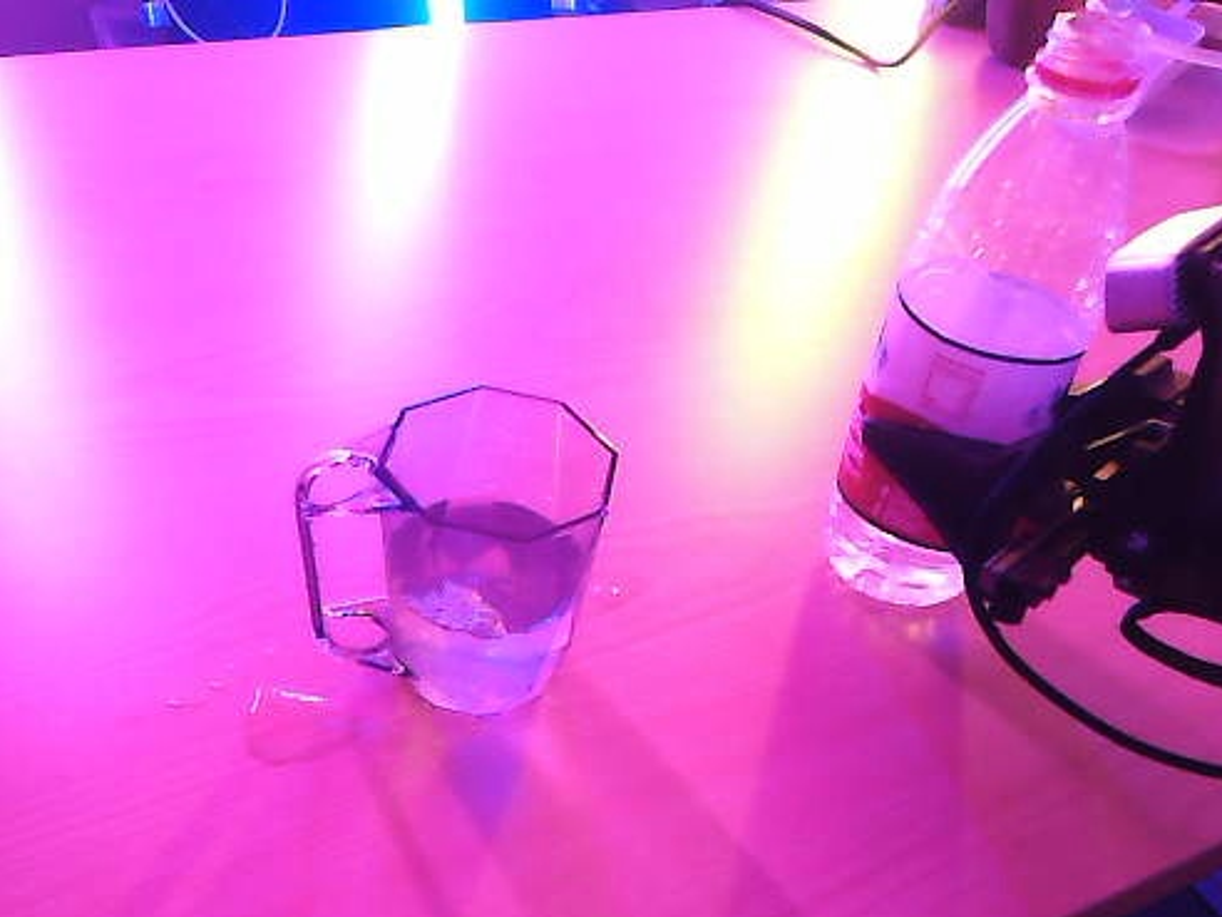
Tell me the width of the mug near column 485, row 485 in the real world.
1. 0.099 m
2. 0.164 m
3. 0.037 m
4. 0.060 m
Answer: 1
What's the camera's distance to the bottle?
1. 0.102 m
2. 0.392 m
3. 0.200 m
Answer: 2
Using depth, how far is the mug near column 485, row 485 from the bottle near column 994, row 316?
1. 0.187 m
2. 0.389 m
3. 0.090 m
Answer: 1
